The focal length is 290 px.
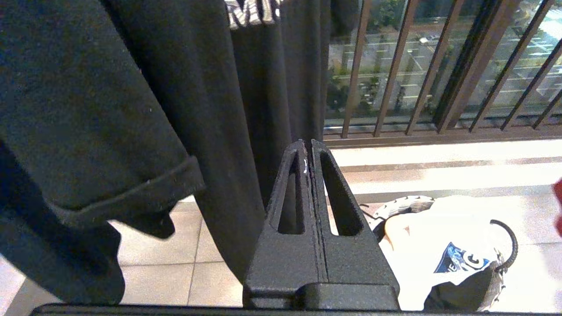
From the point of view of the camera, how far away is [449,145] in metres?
1.293

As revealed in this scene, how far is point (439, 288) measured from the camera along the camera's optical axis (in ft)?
2.321

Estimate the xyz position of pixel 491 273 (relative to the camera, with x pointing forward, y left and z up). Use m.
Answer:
(0.726, -0.545, -0.289)

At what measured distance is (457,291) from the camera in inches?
27.71

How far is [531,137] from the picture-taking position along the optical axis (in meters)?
1.295

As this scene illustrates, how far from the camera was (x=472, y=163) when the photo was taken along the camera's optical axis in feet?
4.051

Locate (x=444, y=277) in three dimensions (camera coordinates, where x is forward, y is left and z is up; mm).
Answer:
(708, -412, -292)

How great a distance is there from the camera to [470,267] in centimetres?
71.5

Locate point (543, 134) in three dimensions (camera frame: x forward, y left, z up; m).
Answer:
(1.294, -1.207, 0.120)

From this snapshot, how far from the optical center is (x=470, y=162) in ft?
4.051

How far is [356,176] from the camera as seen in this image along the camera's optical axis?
1461 millimetres

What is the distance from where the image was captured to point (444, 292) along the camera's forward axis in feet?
2.302
